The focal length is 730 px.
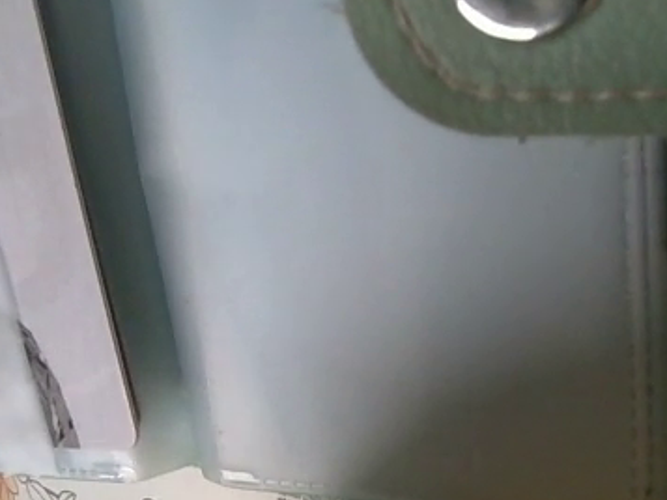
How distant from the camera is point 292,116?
83mm

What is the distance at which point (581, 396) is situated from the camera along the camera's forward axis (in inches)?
2.75

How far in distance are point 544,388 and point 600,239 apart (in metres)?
0.02

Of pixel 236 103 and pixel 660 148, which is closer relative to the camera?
pixel 660 148

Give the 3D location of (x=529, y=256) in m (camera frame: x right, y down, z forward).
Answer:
(0.019, 0.001, 0.071)

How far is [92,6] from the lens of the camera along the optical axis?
0.09 m

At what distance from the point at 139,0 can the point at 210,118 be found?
0.055 feet

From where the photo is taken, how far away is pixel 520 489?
76 millimetres

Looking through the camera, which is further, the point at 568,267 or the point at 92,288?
the point at 92,288

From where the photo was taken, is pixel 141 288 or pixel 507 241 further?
pixel 141 288

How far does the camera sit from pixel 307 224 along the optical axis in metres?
0.08

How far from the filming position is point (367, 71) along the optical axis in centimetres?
7.7

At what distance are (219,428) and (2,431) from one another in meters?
0.03

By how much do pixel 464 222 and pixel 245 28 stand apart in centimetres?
3.3

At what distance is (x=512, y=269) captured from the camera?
7.2 cm

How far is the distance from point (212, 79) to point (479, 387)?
4.7 cm

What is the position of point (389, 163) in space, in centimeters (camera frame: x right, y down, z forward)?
(0.6, -0.9, 7.7)

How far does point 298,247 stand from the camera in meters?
0.09

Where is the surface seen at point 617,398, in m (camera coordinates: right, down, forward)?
(0.027, 0.014, 0.068)

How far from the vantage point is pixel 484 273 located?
7.4cm

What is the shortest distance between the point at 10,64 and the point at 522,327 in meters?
0.07
